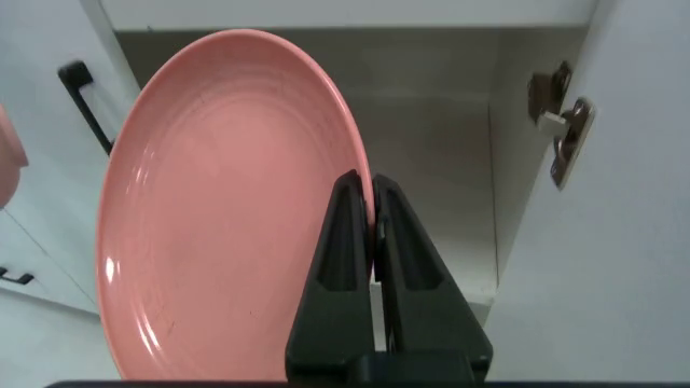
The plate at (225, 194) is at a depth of 19.6cm.
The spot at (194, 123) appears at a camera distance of 20.6cm.
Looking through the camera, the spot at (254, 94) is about 18.3cm away.
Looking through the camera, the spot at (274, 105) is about 17.7cm away.
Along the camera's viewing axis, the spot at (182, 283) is 20.5cm out.
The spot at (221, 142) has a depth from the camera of 19.7cm.
